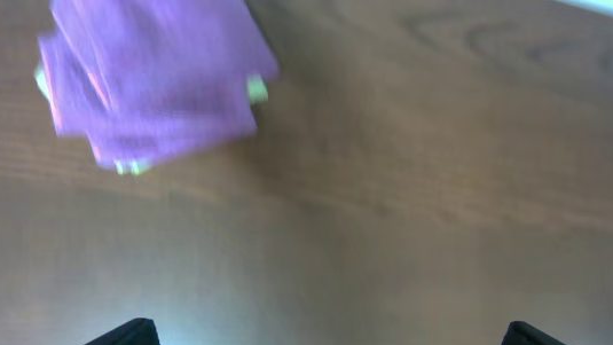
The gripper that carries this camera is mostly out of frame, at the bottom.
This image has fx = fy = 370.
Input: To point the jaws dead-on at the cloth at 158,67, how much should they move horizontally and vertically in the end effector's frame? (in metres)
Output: left 0.132 m; up 0.043 m
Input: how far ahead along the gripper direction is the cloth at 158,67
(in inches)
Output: 9.5 in
